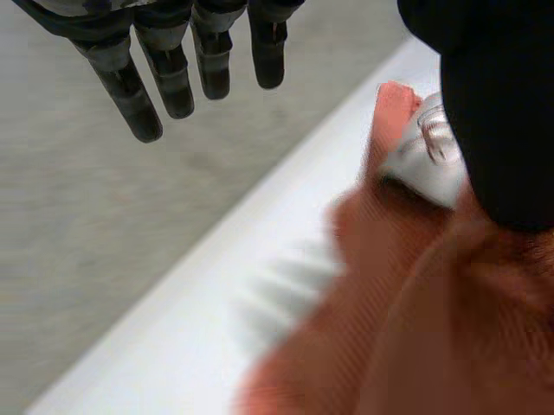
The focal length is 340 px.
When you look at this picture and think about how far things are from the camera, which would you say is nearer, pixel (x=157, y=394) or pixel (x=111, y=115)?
pixel (x=157, y=394)
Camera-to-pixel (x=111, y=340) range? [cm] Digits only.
46.9
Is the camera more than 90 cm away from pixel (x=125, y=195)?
No.
